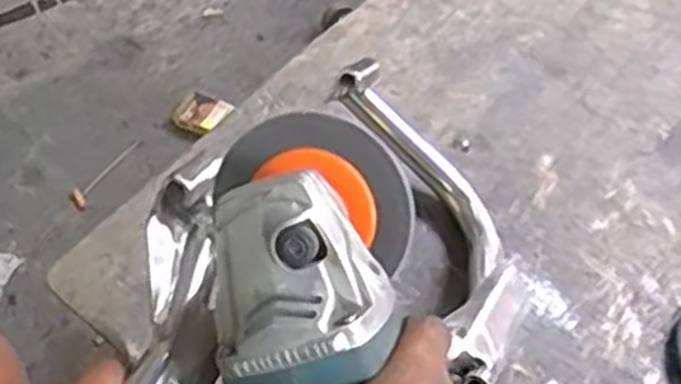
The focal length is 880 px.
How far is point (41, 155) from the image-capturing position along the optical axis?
1278 mm

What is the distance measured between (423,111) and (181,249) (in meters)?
0.327

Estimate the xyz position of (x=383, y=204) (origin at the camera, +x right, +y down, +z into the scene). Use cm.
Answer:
(1.9, 0.6, 41.4)

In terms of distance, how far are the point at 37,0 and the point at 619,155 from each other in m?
0.920

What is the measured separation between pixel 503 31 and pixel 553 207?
0.198 m

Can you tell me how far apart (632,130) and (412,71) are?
17.8 centimetres

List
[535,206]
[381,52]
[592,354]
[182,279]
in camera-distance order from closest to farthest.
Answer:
[182,279] < [592,354] < [535,206] < [381,52]

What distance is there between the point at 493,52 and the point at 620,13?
12.5 cm

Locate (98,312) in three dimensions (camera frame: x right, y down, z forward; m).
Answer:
(-0.169, 0.084, 0.604)

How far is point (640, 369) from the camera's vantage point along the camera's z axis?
0.567 metres

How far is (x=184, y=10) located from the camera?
4.864 feet

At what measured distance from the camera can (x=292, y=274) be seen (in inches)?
13.86

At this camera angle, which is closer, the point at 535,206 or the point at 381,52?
the point at 535,206

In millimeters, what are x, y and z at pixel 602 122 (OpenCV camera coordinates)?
(203, -52, 705)

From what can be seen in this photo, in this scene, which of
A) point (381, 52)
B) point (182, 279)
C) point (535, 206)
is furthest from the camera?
point (381, 52)

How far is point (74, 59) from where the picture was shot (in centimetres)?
141.8

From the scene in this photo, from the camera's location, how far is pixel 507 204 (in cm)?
64.9

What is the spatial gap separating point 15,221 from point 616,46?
82.1 centimetres

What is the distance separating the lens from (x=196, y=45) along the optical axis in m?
1.425

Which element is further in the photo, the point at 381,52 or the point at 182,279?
the point at 381,52

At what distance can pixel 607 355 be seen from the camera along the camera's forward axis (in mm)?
573

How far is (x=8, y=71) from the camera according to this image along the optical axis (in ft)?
4.588
